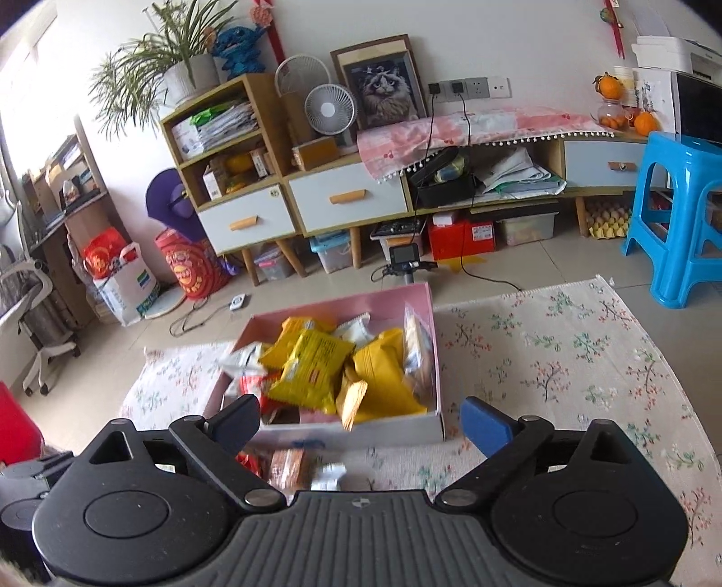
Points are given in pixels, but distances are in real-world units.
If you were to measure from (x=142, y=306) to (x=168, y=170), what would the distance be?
0.76 m

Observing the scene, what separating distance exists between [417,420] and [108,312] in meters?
2.00

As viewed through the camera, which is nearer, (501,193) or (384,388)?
(384,388)

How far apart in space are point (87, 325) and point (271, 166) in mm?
1785

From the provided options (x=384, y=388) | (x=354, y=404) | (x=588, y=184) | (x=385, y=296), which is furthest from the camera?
(x=588, y=184)

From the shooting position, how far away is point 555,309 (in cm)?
37.4

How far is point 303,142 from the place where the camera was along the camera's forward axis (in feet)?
3.48

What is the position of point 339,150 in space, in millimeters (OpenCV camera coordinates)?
(-80, -581, 1050)

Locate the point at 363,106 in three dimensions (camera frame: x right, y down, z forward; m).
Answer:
(0.005, -0.791, 1.068)

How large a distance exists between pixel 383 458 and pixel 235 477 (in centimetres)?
24.7

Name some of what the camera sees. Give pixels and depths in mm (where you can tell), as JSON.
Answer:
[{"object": "stand", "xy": [404, 260], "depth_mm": 978}, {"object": "blue stool", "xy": [677, 217]}, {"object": "pink box", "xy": [422, 312]}, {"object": "floral cloth", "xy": [564, 361], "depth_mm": 311}, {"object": "brown biscuit pack", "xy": [287, 468], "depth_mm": 281}]

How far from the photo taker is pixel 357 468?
0.935 ft

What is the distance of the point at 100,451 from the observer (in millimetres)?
62

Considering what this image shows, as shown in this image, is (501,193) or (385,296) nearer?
(385,296)

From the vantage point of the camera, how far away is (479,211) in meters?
1.02

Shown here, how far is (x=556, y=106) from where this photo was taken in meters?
0.94

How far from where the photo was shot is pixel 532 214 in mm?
1001

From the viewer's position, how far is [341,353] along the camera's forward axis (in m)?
0.34
